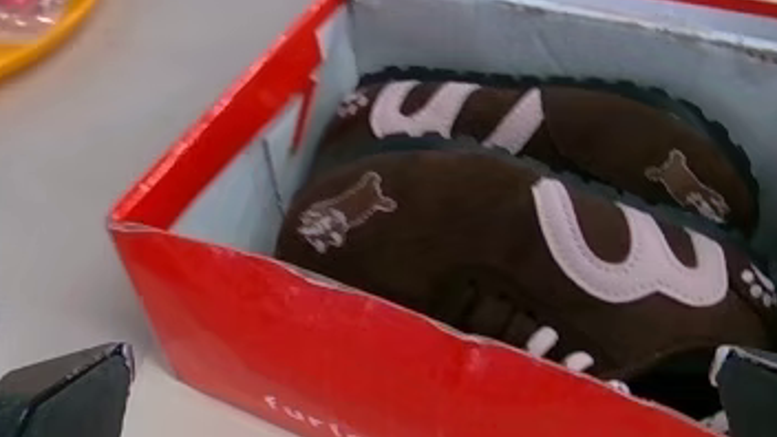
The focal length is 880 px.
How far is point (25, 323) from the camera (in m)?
0.345
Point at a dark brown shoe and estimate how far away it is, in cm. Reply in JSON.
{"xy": [628, 137], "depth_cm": 27.7}
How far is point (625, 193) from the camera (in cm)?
27.4
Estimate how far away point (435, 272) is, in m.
0.249
